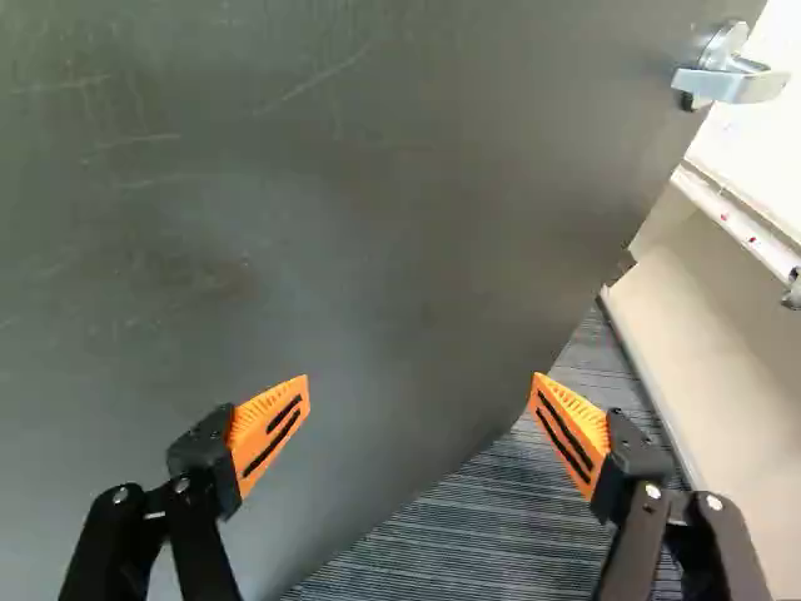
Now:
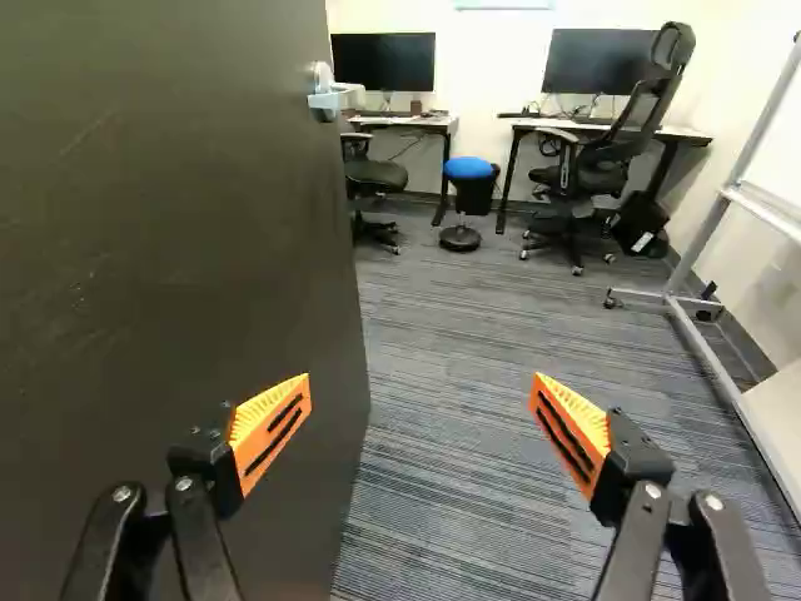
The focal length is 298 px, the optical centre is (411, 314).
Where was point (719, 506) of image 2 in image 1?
on the gripper
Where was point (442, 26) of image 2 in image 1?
out of view
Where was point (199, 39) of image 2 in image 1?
out of view
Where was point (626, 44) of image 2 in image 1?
out of view
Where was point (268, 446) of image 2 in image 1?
on the gripper
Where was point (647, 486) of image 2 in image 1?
on the gripper
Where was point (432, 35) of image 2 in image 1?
out of view
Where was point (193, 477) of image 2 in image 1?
on the gripper
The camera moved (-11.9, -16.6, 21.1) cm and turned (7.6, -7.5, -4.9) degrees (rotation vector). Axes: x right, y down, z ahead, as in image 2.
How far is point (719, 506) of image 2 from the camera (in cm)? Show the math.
In image 1: it moves with the camera, so can't triangulate
Estimated depth ≈ 9.4 cm
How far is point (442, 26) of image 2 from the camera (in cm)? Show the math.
In image 1: out of view, so can't triangulate
Estimated depth ≈ 220.5 cm
